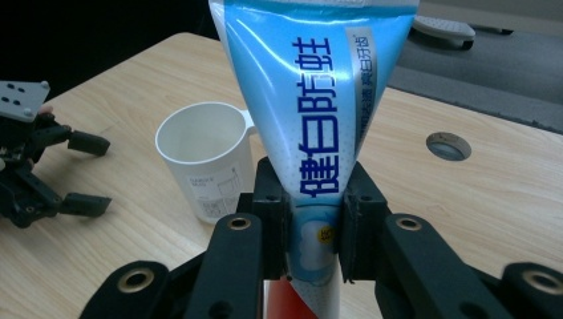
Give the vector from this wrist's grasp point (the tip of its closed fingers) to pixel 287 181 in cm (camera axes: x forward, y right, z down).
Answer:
(-3.0, -0.7, 0.0)

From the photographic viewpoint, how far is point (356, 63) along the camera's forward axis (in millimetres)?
78

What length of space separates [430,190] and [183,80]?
0.398m

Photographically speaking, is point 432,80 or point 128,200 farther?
point 432,80

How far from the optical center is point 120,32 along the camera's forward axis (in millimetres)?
1370

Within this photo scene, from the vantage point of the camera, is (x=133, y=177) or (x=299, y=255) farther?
(x=133, y=177)

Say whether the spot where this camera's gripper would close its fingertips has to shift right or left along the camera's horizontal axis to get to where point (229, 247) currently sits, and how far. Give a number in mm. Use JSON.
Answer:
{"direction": "left", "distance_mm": 20}

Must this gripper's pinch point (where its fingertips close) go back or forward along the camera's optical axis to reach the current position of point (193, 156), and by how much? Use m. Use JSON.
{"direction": "forward", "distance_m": 0.173}

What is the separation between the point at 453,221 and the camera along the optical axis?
27.7 centimetres

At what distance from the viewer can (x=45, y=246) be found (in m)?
0.277

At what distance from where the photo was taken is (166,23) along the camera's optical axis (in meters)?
1.540

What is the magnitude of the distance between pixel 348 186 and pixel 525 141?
38.0cm

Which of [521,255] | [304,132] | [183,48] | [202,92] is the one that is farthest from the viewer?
[183,48]

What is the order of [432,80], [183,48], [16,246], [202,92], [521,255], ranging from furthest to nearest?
[432,80] > [183,48] > [202,92] > [16,246] > [521,255]

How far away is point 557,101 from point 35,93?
1.873m

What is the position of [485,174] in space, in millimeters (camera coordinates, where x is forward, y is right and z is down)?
(313, 223, 17)

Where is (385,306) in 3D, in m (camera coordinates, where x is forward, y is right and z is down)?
(0.068, 0.025, 0.035)

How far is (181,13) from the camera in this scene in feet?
5.054

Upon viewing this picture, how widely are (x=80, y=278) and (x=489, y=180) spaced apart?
415 millimetres

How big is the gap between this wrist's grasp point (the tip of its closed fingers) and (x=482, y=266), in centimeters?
22.7

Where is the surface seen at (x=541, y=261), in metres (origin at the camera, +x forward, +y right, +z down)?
(0.246, 0.223, 0.087)

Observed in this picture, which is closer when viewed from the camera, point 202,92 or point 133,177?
point 133,177

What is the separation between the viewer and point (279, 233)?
78 millimetres

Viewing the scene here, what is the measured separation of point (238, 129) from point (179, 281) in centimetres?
20.7

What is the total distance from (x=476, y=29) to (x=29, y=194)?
2.381 metres

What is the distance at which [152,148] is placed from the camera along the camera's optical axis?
0.366 meters

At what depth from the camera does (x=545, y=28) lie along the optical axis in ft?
3.610
